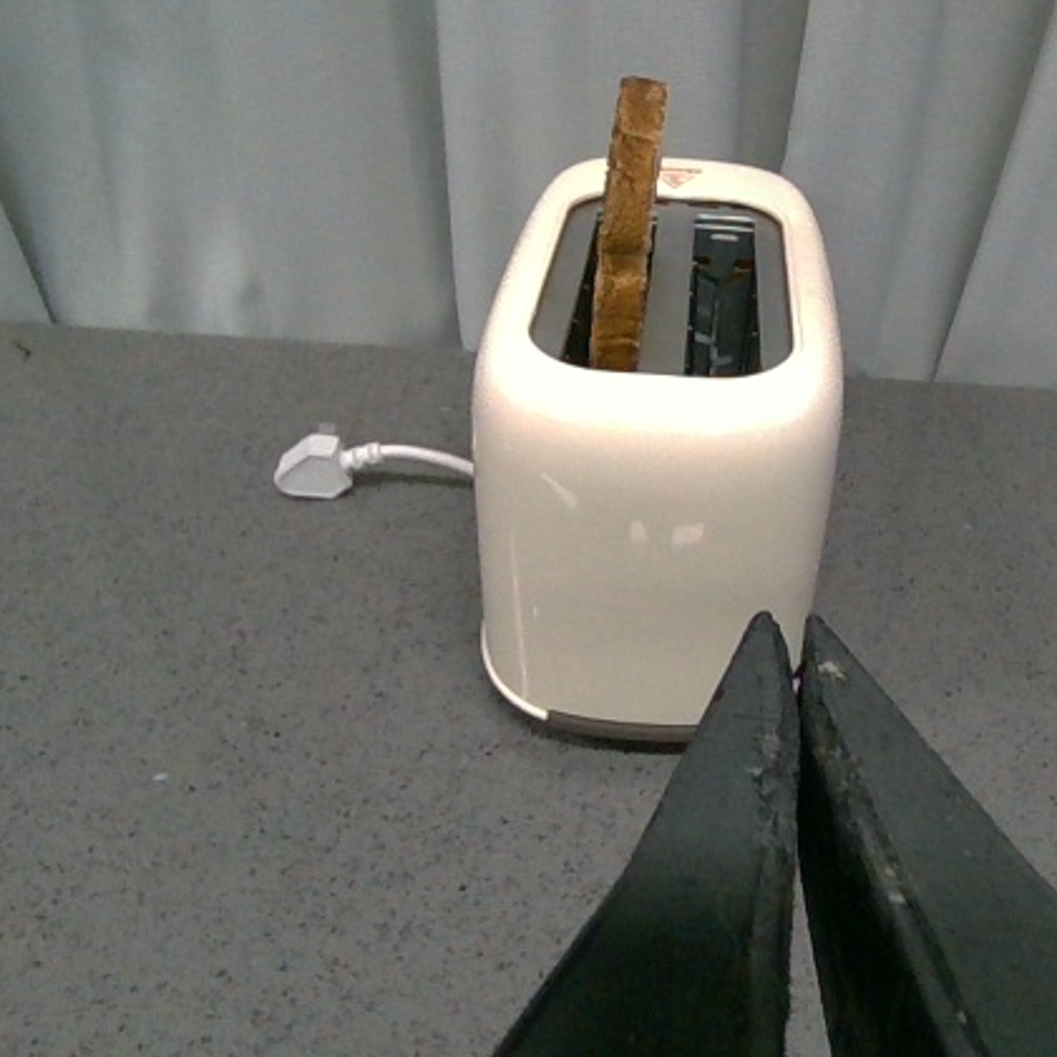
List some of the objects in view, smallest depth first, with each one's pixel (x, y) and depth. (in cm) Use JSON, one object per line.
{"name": "brown bread slice", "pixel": [622, 240], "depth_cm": 30.6}
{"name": "white toaster", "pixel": [632, 527], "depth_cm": 32.8}

